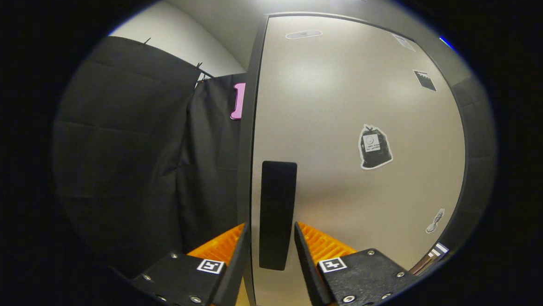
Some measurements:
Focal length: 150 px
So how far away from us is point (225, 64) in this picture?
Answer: About 1.769 metres.
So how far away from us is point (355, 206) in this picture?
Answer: About 0.132 metres.
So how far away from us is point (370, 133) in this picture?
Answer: About 0.137 metres.
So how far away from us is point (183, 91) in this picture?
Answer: About 0.954 metres.
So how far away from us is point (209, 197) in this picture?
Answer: About 0.827 metres.
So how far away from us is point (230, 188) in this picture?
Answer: About 0.843 metres.
